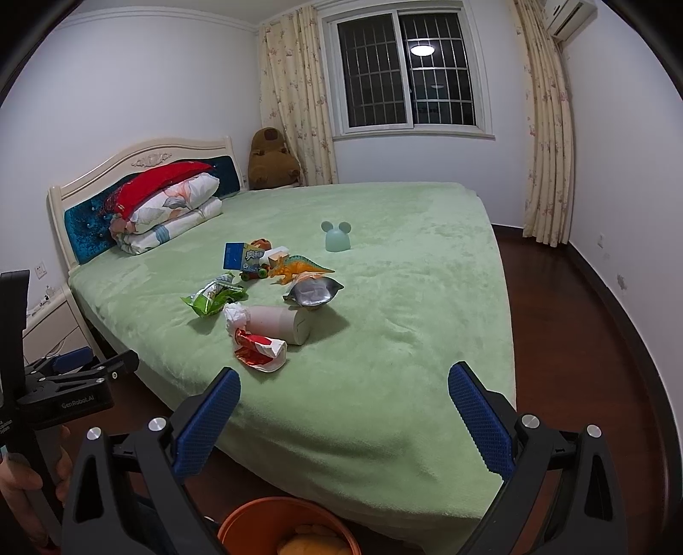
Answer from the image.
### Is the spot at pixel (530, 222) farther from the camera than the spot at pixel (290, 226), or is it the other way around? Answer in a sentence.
Seen from the camera, of the spot at pixel (530, 222) and the spot at pixel (290, 226) the further one is the spot at pixel (530, 222).

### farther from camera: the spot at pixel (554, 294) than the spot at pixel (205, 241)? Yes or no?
yes

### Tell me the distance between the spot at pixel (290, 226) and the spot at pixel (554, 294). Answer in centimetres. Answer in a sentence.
Between the spot at pixel (290, 226) and the spot at pixel (554, 294), the distance is 151 cm.

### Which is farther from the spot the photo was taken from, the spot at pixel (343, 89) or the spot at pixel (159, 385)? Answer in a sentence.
Given the spot at pixel (343, 89) and the spot at pixel (159, 385), the farther one from the lens is the spot at pixel (343, 89).

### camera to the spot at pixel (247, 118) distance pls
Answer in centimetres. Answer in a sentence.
Looking through the camera, the spot at pixel (247, 118) is about 217 cm away.

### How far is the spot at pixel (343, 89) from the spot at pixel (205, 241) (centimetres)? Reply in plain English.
Straight-line distance, the spot at pixel (343, 89) to the spot at pixel (205, 241): 224 cm.

